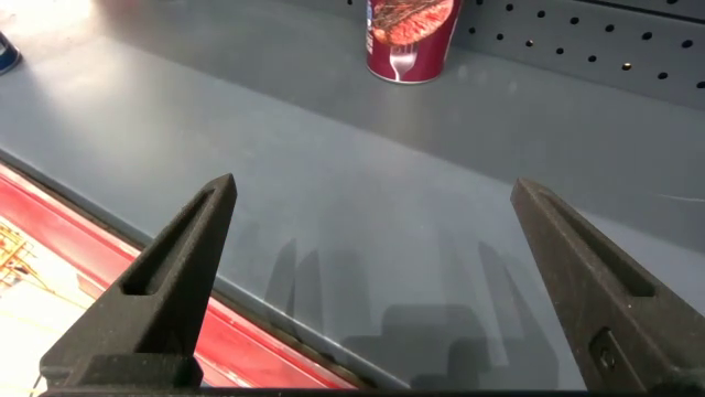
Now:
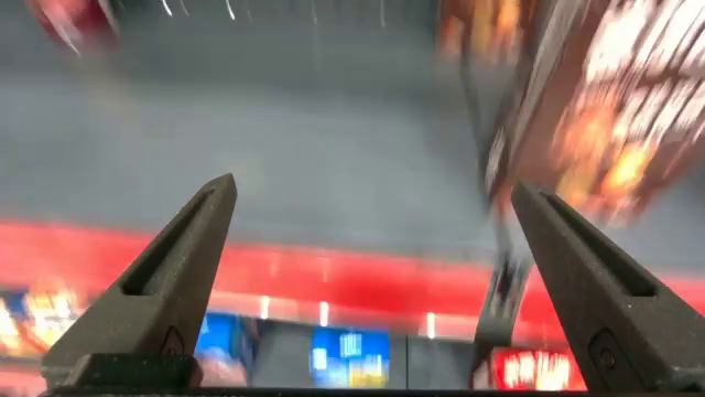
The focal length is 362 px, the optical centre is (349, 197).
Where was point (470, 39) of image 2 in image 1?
out of view
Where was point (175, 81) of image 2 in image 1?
[533, 175]
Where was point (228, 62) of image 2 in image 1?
[596, 158]
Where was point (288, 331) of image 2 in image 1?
out of view
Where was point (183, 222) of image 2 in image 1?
on the gripper
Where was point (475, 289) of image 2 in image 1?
out of view
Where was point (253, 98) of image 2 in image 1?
[665, 241]
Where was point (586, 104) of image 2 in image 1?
out of view
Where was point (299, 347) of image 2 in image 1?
out of view
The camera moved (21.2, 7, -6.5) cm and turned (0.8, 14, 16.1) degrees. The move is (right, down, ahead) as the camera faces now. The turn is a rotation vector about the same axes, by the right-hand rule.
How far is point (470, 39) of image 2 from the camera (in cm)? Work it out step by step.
Match in image 1: out of view, so can't triangulate
Depth: about 35.9 cm
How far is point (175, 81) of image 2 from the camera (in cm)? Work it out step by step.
Match in image 1: (533, 175)
Lens distortion: small
Without the rotation = (533, 175) rotated by (-0.8, -14, -16.1) degrees = (422, 147)
Disparity in x = 422 - 175 = 247 px
Pixels from centre = 422 - 349 = 73 px
Depth = (focal length * move right - pixels from centre * move ahead) / disparity = (362 * 21.2 - 73 * (-6.5)) / 247 = (7674.4 - (-474.5)) / 247 = 8148.9 / 247 = 33.0 cm
